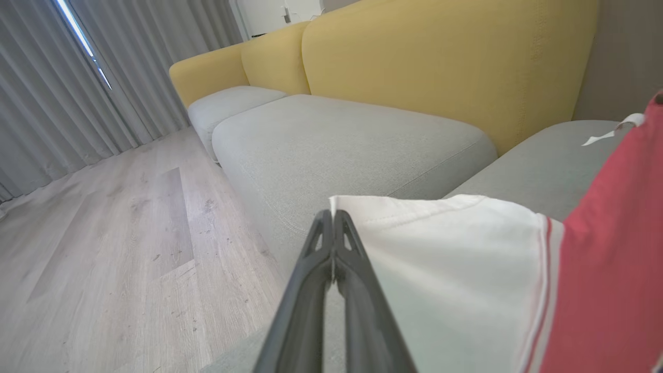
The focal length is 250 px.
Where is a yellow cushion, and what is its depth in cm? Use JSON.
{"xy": [475, 61], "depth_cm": 59.7}
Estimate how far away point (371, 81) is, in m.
0.94
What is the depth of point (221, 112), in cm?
139.5
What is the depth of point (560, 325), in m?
0.19
